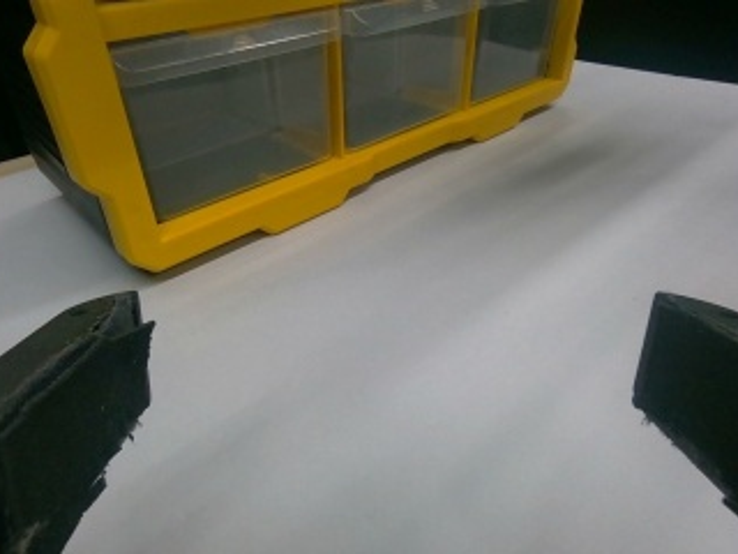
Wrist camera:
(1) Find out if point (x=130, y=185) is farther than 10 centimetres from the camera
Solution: Yes.
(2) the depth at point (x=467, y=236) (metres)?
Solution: 0.28 metres.
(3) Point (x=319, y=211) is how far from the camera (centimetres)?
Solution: 30 centimetres.
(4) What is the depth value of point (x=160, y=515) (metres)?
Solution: 0.15 metres.
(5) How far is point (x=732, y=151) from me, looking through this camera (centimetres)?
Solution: 37 centimetres.
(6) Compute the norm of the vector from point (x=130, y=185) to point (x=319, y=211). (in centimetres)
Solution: 11 centimetres.
